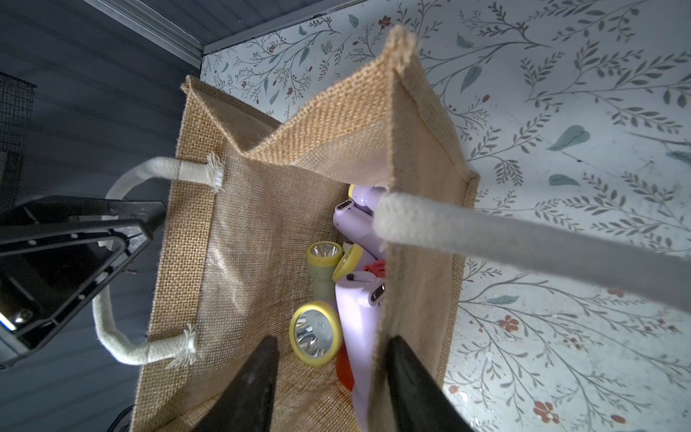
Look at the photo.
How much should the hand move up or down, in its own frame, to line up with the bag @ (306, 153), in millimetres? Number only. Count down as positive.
-59
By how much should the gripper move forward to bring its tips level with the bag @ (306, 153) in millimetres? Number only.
56
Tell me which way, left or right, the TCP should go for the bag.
left
